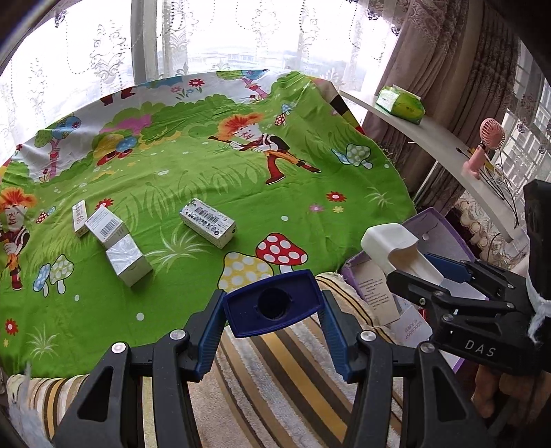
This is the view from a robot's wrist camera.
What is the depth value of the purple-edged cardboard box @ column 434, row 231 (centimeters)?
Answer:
37.5 centimeters
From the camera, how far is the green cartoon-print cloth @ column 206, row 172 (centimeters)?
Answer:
34.7 centimeters
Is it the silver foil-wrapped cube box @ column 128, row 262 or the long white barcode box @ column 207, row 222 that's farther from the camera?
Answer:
the long white barcode box
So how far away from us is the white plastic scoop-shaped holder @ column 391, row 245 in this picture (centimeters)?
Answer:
15.3 centimeters
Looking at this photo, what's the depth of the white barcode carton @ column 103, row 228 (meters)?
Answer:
0.207 meters
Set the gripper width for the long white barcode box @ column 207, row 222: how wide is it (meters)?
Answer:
0.037 meters
